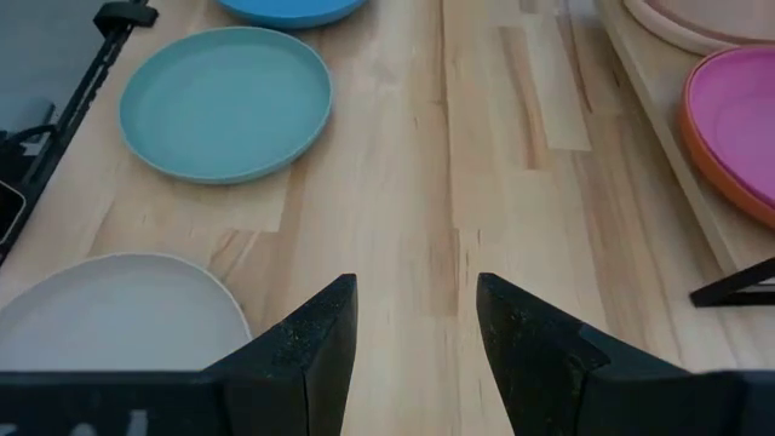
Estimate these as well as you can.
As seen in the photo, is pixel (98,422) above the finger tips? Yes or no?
no
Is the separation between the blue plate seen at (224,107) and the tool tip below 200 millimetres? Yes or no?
no
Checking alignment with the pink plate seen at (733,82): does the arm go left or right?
right
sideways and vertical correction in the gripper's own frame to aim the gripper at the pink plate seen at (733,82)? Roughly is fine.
right 11 inches, up 2 inches
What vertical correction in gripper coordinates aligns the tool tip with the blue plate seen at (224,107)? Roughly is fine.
up 1 inch
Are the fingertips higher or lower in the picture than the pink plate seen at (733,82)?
lower
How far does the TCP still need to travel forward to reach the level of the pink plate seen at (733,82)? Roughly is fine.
approx. 10 inches
